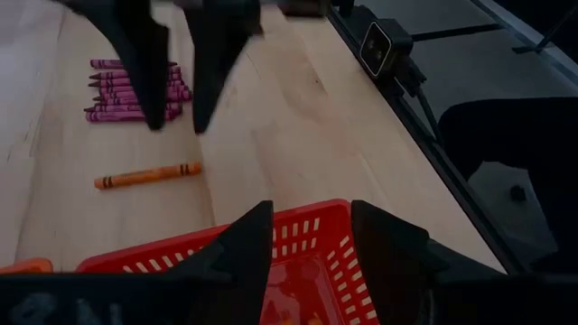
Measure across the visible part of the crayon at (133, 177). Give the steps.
Actual size ≈ 8.6 cm
Opposite edges: (94, 184), (201, 167)
Size in pixels = √((201 - 94)² + (184 - 167)²) = 108 px
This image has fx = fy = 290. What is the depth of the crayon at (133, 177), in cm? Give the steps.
Distance from the camera = focal length · actual size / size in pixels = 290 · 8.6 / 108 = 23.1 cm
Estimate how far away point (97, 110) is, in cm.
27.9
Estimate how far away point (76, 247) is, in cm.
21.2
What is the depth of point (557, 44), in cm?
189.0
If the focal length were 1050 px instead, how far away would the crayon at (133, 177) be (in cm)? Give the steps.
Distance from the camera = focal length · actual size / size in pixels = 1050 · 8.6 / 108 = 83.6 cm
